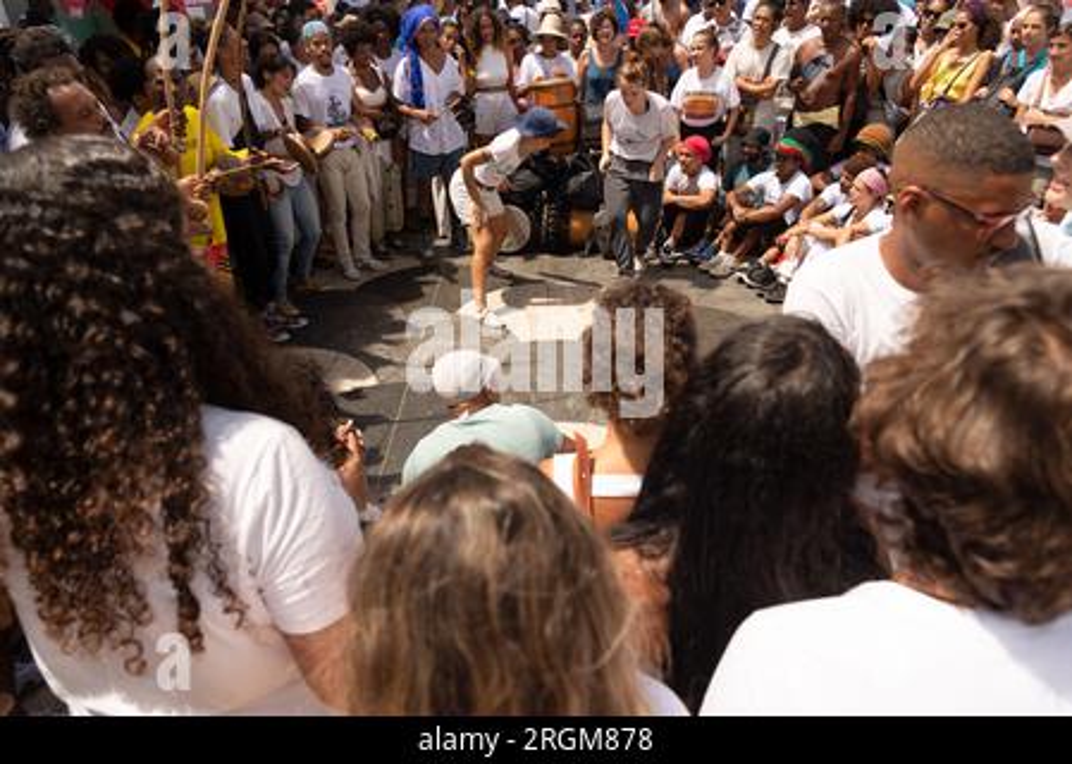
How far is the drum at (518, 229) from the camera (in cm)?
688.3
